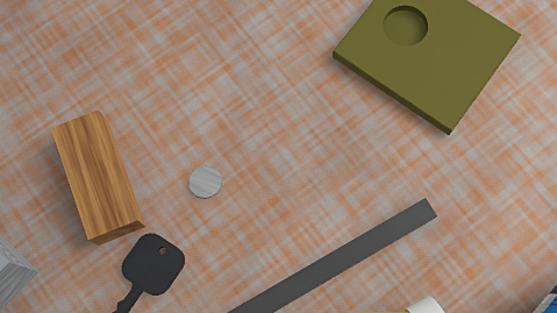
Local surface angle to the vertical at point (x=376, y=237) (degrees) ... 90
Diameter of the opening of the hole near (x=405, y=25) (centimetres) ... 2.6
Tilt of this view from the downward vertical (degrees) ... 18
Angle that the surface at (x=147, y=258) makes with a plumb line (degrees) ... 90
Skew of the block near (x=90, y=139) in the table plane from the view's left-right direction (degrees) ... 68
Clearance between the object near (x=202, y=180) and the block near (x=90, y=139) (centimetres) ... 2.9
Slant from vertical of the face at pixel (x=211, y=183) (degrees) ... 90
